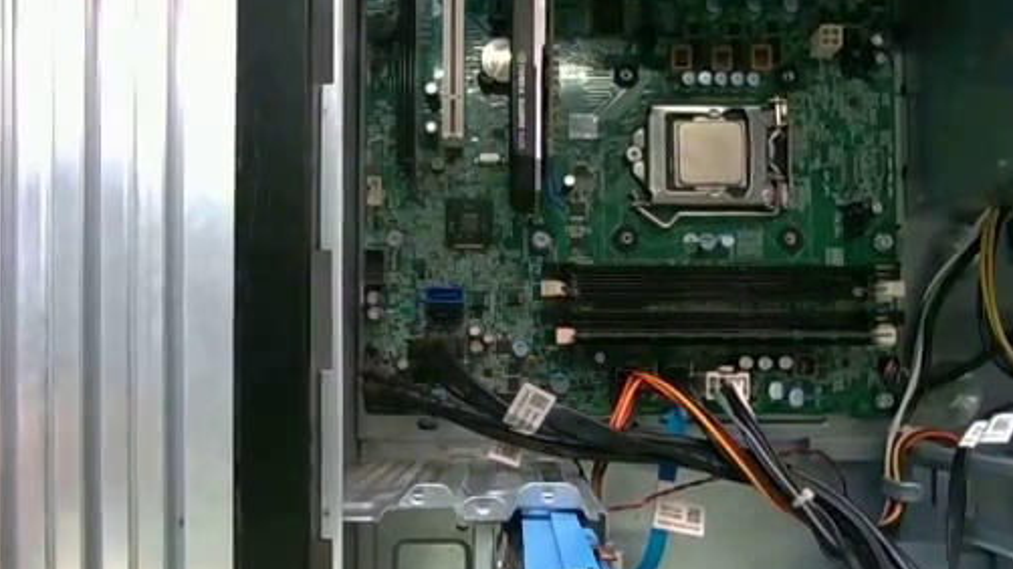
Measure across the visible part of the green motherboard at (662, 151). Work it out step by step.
Real size ≈ 24.2 cm
Endpoints: (366, 151), (896, 151)
Size in pixels = 896 - 366 = 530 px
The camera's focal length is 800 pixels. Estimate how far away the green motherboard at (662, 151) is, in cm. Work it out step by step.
Distance = focal length * real size / size in pixels = 800 * 24.2 / 530 = 36.5 cm
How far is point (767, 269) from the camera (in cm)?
35.9
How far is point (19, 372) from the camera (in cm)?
37.9
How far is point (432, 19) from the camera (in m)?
0.360
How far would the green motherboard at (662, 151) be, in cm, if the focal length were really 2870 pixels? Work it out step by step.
Distance = focal length * real size / size in pixels = 2870 * 24.2 / 530 = 131.0 cm
